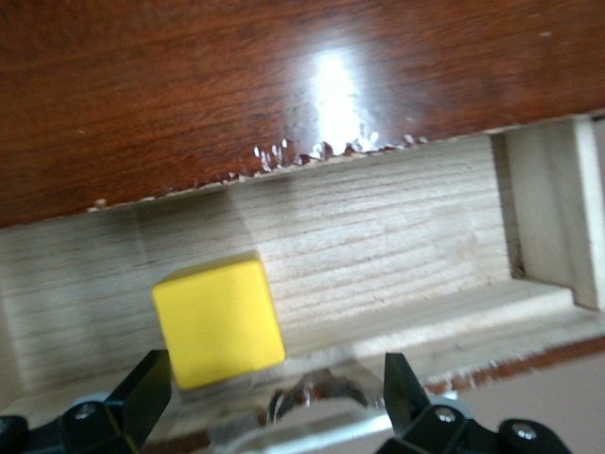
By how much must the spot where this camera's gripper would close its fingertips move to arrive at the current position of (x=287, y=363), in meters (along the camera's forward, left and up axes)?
(0.013, -0.003, -0.006)

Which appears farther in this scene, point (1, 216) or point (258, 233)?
point (258, 233)

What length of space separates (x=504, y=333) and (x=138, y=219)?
200 mm

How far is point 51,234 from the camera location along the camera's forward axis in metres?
0.197

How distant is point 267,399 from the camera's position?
16.3 centimetres

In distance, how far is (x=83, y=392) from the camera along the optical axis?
190 mm

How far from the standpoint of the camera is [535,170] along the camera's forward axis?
20.9 centimetres

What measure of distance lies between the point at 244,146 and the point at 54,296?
0.153 m

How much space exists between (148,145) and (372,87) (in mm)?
79

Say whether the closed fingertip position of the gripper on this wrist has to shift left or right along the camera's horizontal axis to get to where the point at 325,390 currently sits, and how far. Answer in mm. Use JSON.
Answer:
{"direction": "right", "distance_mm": 20}

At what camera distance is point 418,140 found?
0.130 m

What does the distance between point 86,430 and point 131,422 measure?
0.020m

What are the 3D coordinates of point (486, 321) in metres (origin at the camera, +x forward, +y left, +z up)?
(0.187, -0.094, -0.048)

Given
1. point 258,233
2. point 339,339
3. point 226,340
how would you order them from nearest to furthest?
point 226,340 < point 339,339 < point 258,233

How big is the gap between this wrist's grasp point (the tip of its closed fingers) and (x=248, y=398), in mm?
23

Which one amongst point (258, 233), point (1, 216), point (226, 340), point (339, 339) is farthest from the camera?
point (258, 233)

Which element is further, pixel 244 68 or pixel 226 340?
pixel 226 340

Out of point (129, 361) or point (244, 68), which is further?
point (129, 361)

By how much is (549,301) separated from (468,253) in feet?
0.163

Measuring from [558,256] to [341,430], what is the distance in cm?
15.1

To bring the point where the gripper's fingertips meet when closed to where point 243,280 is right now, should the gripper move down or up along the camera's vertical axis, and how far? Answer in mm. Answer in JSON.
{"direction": "up", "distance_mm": 37}

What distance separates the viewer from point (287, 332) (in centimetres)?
21.3

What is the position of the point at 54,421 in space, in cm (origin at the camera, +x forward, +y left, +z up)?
(10.3, 7.1, -5.5)

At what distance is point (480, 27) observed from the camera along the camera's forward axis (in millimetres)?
132

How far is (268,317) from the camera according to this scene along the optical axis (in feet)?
0.530

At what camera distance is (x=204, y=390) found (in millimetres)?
167

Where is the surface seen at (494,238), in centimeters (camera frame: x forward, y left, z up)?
(22.8, -11.9, -0.6)
